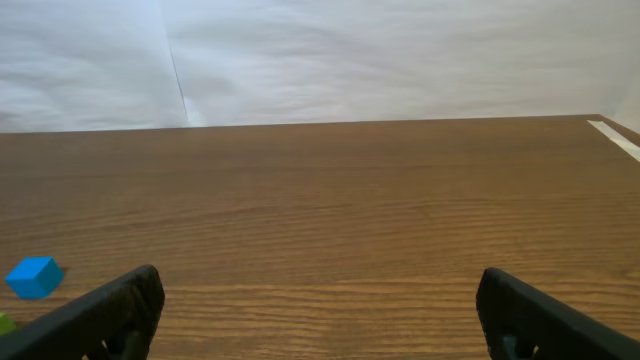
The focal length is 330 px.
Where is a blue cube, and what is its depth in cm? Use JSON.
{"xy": [35, 278], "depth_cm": 29.8}
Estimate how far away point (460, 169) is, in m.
0.49
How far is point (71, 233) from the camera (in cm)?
38.9
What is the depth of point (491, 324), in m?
0.09
